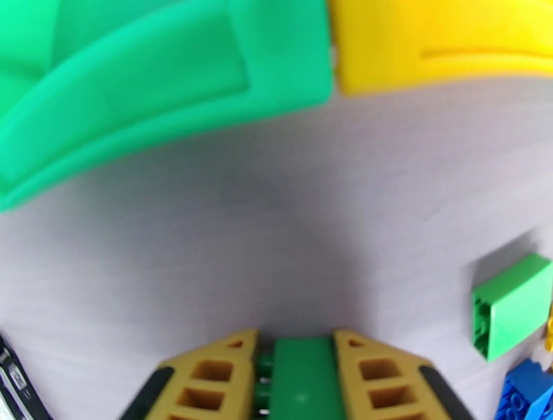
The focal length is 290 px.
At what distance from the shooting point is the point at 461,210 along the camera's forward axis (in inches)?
3.40

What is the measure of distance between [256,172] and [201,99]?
0.038 meters

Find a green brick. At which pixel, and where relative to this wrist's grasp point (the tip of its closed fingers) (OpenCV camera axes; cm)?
[302, 376], offset (0.1, -0.3, -2.7)

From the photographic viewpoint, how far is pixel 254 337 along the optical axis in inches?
3.10

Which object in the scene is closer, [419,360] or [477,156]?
[419,360]

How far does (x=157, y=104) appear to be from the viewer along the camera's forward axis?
0.049m

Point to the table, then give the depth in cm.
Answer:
(276, 228), 8.9 cm

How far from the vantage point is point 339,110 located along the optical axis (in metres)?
0.084

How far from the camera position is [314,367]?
67mm

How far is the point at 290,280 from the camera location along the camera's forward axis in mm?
90

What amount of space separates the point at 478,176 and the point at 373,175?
0.041 metres

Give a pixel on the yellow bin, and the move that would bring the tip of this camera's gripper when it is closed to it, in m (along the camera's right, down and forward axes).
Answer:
[442,34], offset (0.027, -0.080, -0.048)

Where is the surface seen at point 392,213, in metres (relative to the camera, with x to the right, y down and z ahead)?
(0.033, 0.004, 0.087)

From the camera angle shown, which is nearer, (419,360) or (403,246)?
(419,360)

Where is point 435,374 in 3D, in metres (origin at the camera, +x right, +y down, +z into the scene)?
(0.036, 0.043, 0.054)

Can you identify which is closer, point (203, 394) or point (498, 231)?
point (203, 394)

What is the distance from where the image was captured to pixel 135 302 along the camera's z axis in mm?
93

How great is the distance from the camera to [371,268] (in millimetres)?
89

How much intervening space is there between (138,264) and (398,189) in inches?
3.63

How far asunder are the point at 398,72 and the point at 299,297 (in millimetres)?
72
